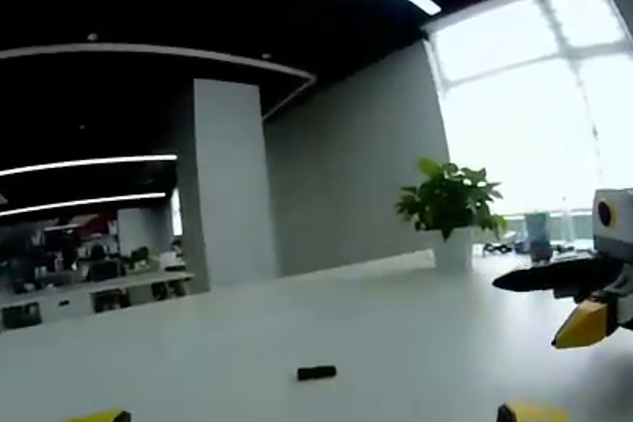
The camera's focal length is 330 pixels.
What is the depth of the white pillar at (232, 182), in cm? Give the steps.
True span ~ 81.5 cm
Endpoints: (179, 187), (267, 179)
Span in pixels = sqrt((267 - 179)**2 + (187 - 179)**2) = 88 px
Depth = focal length * true span / span in pixels = 330 * 81.5 / 88 = 305.6 cm
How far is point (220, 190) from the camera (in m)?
2.753
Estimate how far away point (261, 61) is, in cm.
269.9
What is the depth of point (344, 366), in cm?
36.3
